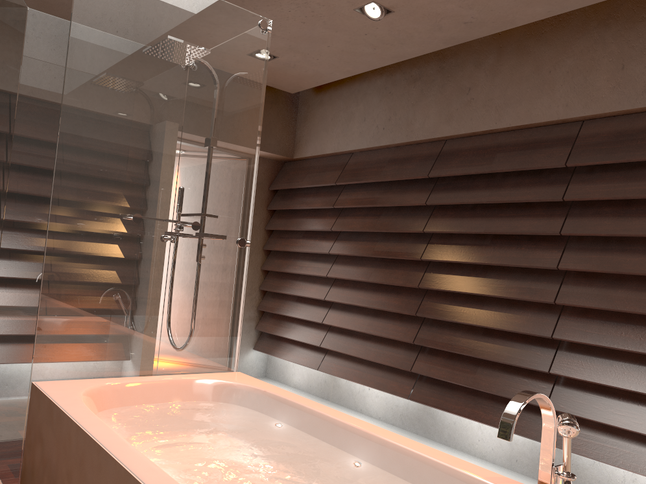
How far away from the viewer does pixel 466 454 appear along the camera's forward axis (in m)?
3.64

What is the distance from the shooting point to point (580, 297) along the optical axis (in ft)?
9.97

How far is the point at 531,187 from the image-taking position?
132 inches

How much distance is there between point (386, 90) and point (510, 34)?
1088 millimetres

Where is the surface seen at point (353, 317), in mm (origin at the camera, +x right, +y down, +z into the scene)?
(237, 584, 4420)

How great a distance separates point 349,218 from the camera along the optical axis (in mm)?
4585

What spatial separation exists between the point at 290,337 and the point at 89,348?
2.76 m

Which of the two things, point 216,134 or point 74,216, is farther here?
point 216,134

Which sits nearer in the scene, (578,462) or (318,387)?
(578,462)

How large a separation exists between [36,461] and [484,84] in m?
3.22

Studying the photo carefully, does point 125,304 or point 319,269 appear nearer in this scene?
point 125,304

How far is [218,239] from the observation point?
2.65 metres

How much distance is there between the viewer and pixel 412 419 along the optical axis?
4.04 meters

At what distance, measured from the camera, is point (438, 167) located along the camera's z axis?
390 cm

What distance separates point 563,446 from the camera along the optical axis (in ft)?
4.86

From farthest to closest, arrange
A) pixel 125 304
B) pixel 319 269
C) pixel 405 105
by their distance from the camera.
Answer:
1. pixel 319 269
2. pixel 405 105
3. pixel 125 304

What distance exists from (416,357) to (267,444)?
213 cm

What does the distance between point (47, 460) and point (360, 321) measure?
2.73m

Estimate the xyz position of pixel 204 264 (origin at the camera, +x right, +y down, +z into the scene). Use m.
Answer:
(-0.54, 0.10, 2.61)

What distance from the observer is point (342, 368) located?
4.44 meters

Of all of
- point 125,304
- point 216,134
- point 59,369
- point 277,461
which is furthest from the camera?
point 216,134

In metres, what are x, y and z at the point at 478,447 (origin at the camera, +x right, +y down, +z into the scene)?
(0.98, 1.29, 3.60)

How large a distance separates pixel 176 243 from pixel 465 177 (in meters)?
2.08
